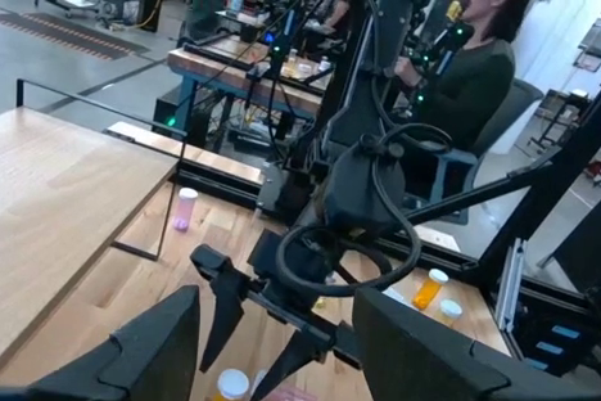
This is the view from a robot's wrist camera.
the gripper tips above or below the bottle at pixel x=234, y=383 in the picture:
above
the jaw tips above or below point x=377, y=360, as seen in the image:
above
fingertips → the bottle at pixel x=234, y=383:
268 millimeters
